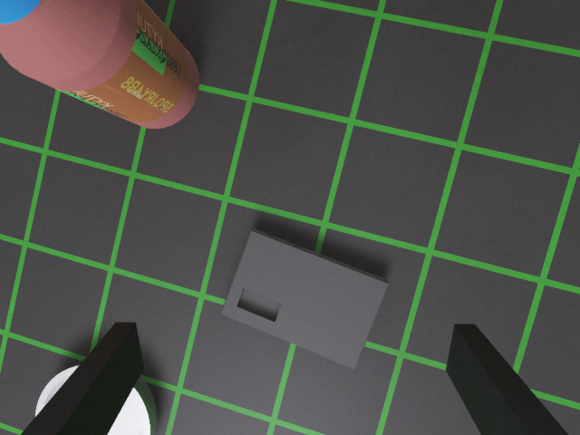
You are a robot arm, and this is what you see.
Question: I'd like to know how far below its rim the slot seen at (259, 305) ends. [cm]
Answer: 0.3 cm.

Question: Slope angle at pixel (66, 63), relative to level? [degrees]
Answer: 59°.

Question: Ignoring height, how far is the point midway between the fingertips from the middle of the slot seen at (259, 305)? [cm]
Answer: 2.7 cm.

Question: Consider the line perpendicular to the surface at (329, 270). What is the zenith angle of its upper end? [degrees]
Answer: 0°.

